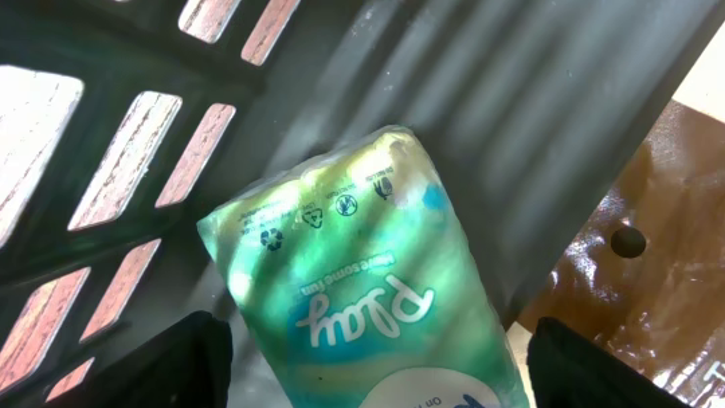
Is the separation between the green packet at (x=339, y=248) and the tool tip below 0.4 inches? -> no
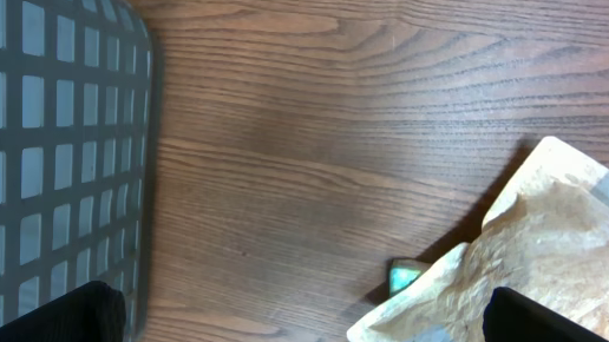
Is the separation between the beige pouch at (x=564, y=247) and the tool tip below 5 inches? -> no
